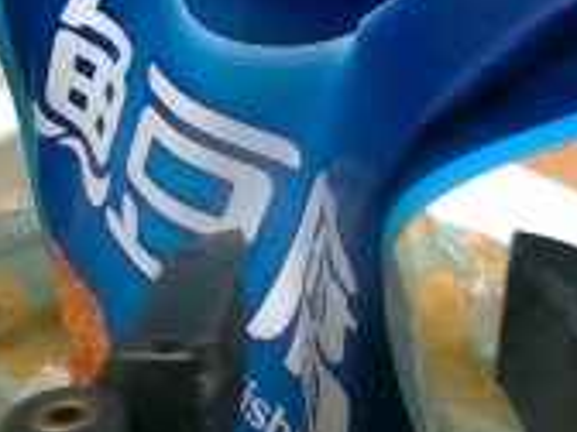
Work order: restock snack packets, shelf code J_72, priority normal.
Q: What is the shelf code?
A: The shelf code is J_72.
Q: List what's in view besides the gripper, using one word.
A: Packages
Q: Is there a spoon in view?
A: No, there is no spoon in view.
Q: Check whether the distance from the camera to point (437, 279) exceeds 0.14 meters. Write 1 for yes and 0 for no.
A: 1
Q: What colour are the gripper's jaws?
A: Black or dark grey
